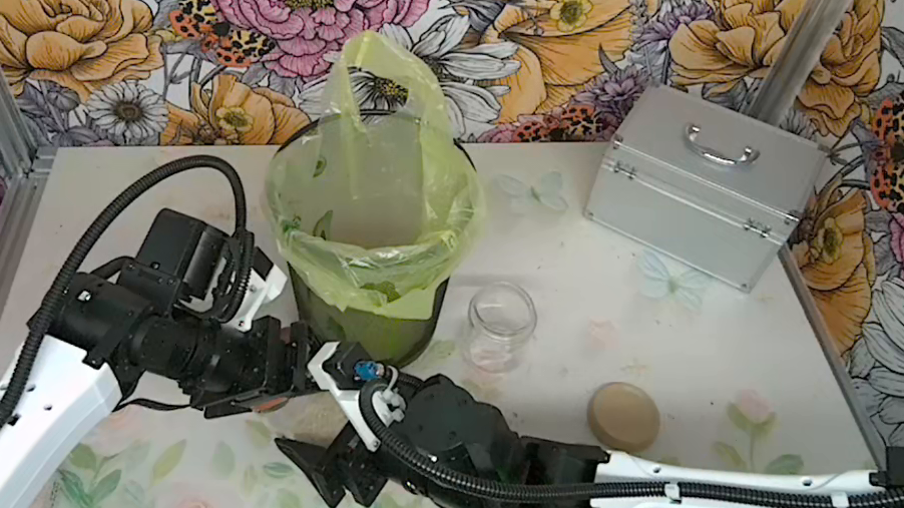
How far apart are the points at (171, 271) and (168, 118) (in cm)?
70.2
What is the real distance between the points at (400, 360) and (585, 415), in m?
0.238
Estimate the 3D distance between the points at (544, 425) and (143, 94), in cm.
76.7
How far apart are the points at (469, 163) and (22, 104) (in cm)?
76.0
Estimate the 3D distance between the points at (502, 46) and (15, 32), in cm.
71.0
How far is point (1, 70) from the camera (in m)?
1.152
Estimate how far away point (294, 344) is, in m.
0.648
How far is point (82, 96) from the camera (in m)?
1.197
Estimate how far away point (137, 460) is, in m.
0.910
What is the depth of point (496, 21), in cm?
109.6
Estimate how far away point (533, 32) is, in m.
1.109
